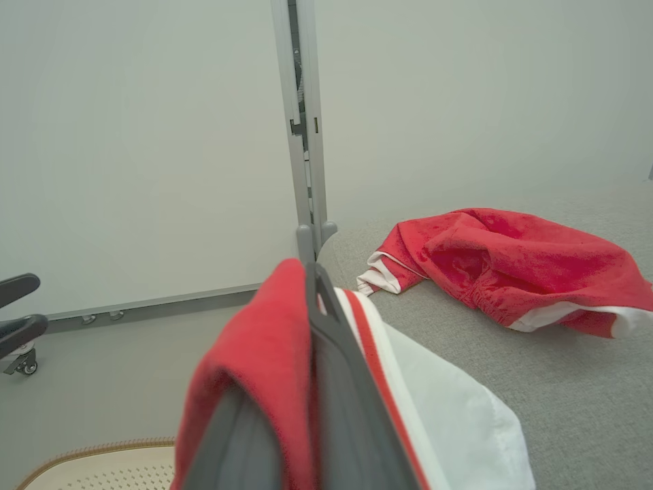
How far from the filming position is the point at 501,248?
12.05 inches

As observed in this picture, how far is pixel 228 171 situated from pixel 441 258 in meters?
0.57

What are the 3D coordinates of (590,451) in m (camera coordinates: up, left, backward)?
(-0.135, -0.173, -0.229)

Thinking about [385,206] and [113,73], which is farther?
[385,206]

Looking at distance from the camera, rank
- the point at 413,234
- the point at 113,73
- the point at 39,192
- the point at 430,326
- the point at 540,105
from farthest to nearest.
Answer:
1. the point at 540,105
2. the point at 39,192
3. the point at 113,73
4. the point at 413,234
5. the point at 430,326

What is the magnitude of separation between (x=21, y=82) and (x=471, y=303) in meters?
0.92

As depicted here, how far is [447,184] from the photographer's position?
0.90m

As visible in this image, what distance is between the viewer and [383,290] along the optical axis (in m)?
0.41

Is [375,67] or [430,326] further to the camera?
[375,67]

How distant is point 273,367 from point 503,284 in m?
0.30

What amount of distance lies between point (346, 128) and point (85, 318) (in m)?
0.92

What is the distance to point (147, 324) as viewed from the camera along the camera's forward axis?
0.91m

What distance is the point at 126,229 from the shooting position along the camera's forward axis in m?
0.79

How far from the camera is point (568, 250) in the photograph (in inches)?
11.22

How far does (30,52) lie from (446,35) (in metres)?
0.88

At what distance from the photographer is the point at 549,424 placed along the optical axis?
246 millimetres

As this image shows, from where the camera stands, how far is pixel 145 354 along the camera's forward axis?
80.1 centimetres

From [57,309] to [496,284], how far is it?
1.05m

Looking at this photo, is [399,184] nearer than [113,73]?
No

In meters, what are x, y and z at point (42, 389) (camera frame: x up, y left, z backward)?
(-0.350, 0.681, -0.712)

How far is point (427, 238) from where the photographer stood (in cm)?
41.1

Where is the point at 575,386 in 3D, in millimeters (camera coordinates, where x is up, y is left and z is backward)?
(-107, -187, -267)

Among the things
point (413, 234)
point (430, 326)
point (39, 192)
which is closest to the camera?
point (430, 326)
